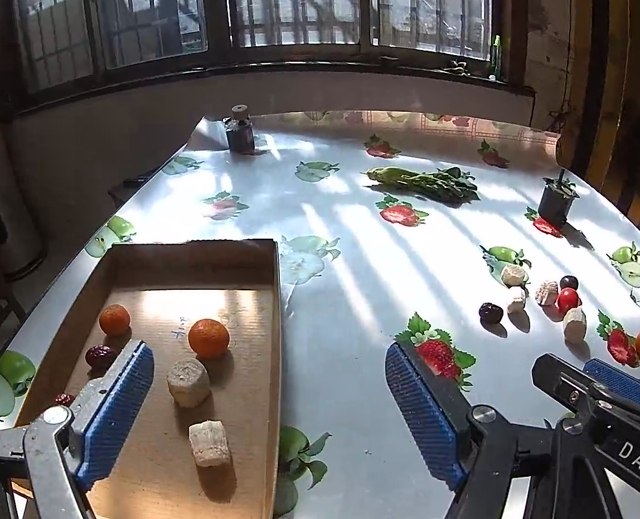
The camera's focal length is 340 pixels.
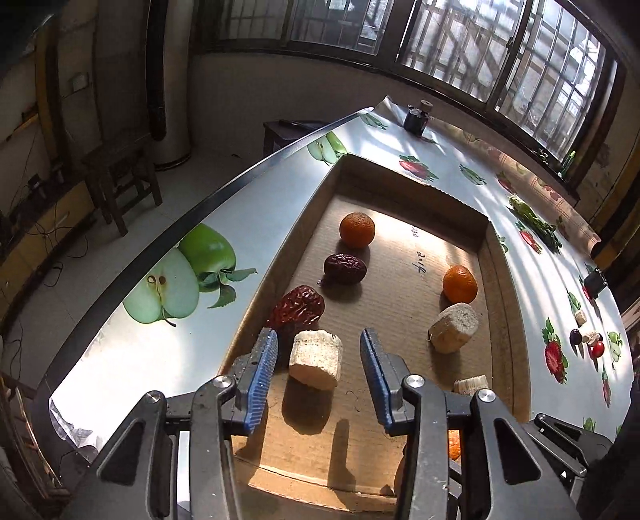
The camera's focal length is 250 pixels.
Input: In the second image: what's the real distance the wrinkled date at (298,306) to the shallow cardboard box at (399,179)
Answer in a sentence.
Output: It's about 19.6 cm.
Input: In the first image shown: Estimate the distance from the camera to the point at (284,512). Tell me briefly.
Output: 18.1 cm or so.
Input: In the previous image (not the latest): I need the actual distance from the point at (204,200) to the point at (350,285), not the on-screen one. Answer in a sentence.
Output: I'd say 28.5 cm.
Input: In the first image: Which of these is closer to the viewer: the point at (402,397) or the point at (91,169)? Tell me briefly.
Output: The point at (402,397), it seems.
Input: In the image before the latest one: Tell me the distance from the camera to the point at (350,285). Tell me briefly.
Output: Estimated at 36.0 cm.
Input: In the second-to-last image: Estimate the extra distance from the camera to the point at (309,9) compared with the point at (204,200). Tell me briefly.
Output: 63.0 cm farther.
